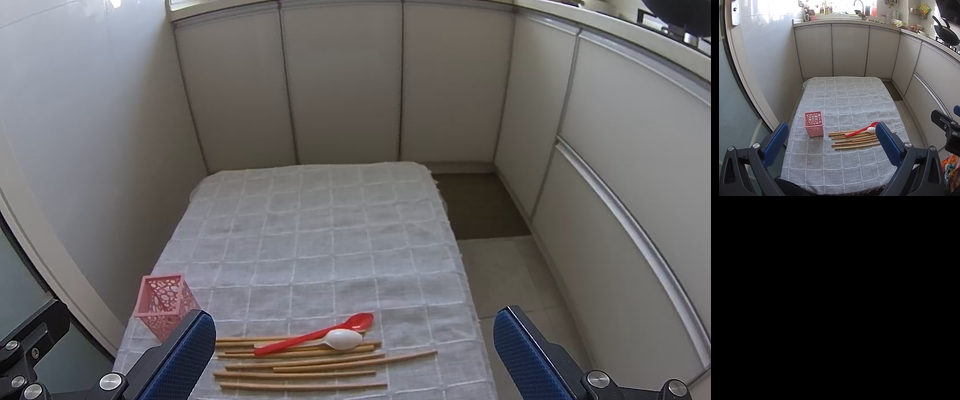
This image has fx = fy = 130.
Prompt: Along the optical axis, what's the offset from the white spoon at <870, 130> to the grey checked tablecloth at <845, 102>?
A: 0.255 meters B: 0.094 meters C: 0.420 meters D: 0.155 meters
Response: D

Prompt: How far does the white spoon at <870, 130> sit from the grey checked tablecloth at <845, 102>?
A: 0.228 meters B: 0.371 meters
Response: A

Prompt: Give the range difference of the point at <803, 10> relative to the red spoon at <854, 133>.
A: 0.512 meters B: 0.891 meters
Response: A

